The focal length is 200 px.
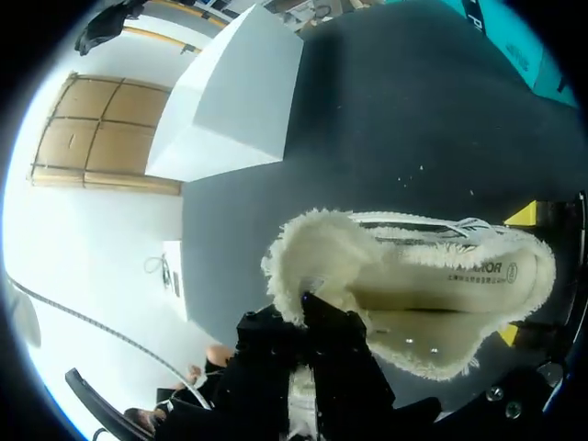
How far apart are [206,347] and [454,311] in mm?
1785

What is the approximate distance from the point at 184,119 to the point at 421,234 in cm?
57.3

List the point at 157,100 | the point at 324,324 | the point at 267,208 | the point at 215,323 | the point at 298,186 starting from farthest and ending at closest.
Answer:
1. the point at 157,100
2. the point at 215,323
3. the point at 267,208
4. the point at 298,186
5. the point at 324,324

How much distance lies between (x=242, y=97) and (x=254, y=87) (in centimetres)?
3.0

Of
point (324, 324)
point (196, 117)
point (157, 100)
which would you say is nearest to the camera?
point (324, 324)

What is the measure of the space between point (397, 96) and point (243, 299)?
379 mm

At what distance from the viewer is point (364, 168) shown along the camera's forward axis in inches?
7.68

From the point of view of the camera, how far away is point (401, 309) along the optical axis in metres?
0.134

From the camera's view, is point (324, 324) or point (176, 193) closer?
point (324, 324)

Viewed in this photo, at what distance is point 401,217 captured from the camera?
16.8 centimetres

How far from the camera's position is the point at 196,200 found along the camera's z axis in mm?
447

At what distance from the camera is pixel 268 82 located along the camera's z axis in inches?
8.46

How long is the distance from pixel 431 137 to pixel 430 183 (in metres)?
0.050

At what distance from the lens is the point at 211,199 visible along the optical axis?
1.281ft

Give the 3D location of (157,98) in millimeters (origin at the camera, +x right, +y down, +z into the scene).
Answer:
(-991, -893, 852)

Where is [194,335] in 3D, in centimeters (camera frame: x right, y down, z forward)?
(-85.2, 88.5, 122.3)

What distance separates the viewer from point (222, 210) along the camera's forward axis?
36.0 centimetres

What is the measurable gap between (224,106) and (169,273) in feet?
3.940

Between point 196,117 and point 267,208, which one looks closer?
point 196,117

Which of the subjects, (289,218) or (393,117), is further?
(289,218)

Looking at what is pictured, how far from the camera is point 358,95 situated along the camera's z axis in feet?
0.648

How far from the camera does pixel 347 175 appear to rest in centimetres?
20.7

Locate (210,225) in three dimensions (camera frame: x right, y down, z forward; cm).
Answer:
(-19.1, -0.2, 38.8)
